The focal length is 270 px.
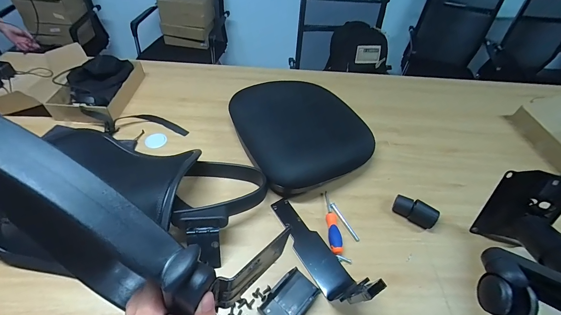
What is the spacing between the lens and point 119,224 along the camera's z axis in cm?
22.1

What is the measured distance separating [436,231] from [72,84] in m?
1.30

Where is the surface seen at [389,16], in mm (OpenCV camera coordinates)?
(884, -1144, 2210)

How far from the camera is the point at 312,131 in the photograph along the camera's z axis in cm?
89.6

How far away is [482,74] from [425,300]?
6.895 feet

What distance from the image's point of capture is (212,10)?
78.57 inches

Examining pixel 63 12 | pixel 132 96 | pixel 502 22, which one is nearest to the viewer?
pixel 132 96

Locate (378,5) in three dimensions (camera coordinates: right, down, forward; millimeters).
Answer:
(497, -774, 1381)

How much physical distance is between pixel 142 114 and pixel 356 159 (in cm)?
78.4

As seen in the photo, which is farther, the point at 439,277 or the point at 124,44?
the point at 124,44

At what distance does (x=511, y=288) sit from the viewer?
0.34 metres

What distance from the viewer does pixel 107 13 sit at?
208.4 cm

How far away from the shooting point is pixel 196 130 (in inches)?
37.80

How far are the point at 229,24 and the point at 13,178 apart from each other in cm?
223.1

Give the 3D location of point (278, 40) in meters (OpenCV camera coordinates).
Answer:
(-0.013, -0.891, 2.065)

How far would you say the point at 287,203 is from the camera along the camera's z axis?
76.5 centimetres

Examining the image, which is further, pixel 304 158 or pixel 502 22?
pixel 502 22

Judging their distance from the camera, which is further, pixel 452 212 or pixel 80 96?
pixel 80 96

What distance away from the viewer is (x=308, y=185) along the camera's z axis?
2.661 ft

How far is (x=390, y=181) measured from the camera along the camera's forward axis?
0.84 meters

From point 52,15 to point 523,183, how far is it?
2578mm

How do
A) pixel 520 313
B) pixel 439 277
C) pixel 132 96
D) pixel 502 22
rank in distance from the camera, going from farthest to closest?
1. pixel 502 22
2. pixel 132 96
3. pixel 439 277
4. pixel 520 313

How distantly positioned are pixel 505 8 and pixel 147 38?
103.52 inches
